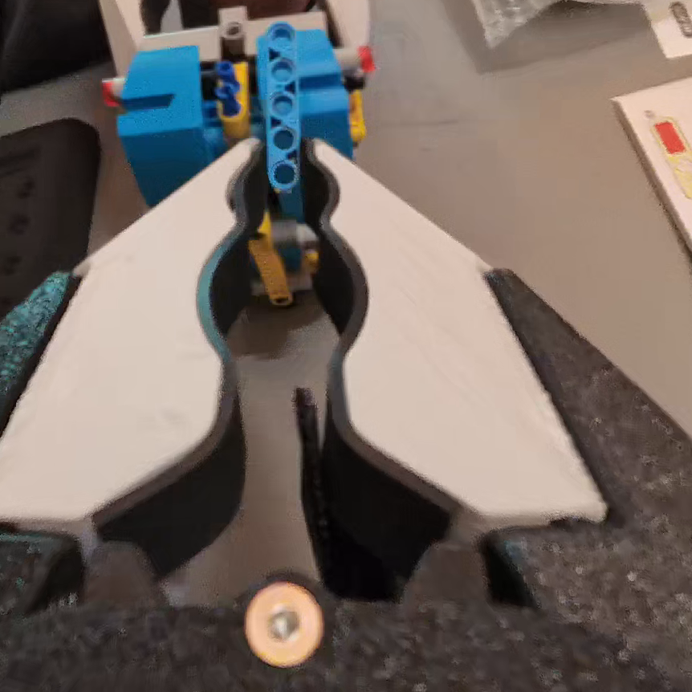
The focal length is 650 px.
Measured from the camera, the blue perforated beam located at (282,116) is 13.7 centimetres away.
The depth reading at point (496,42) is 27.3 centimetres.
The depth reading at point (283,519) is 24.8 centimetres.
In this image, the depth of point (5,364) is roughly 7.9 centimetres.
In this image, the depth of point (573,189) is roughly 26.0 centimetres.
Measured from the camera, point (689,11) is 27.3 centimetres away.
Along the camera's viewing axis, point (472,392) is 8.0 centimetres out.
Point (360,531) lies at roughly 8.3 centimetres from the camera.
